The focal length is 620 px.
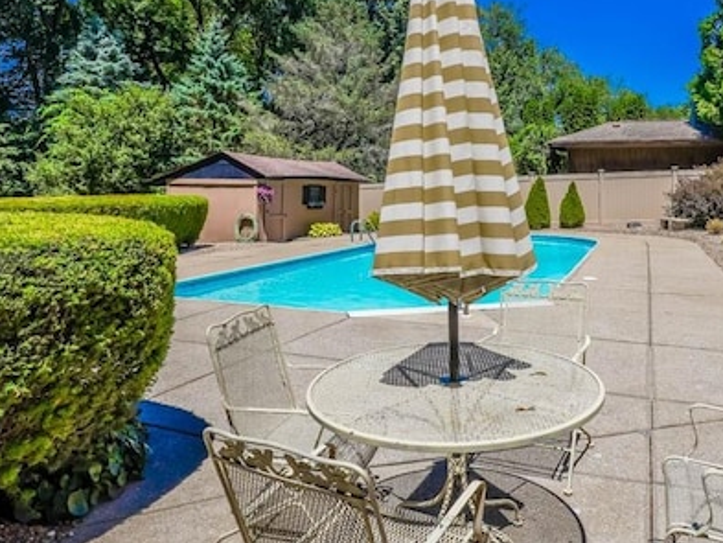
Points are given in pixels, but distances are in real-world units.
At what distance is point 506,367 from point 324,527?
1.47 meters

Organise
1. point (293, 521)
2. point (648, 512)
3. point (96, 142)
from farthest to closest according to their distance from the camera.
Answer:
point (96, 142) > point (648, 512) > point (293, 521)

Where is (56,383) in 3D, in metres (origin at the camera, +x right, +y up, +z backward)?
(-1.32, -0.48, -2.86)

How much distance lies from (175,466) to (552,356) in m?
2.29

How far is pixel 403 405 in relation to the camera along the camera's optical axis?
8.78ft

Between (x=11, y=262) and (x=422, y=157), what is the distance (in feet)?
5.85

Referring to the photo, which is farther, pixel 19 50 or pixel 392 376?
pixel 19 50

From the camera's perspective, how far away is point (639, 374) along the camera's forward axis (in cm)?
502

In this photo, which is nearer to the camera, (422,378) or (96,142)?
(422,378)

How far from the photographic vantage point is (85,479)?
132 inches

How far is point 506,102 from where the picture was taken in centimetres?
3272

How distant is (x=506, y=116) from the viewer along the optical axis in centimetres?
3238

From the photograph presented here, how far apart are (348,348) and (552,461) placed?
275cm

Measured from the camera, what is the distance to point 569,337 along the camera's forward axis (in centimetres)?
609

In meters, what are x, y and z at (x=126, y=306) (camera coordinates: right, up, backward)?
(-1.15, -0.16, -3.16)

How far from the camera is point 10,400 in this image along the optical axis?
2.68m

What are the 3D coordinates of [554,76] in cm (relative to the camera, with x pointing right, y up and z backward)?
(1259, 1270, -3866)

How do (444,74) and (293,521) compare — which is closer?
(293,521)

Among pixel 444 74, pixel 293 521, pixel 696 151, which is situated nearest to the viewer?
pixel 293 521

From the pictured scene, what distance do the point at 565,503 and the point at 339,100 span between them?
24.1 meters

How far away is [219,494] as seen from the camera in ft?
11.4

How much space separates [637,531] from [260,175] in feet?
50.8

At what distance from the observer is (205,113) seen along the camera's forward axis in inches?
959
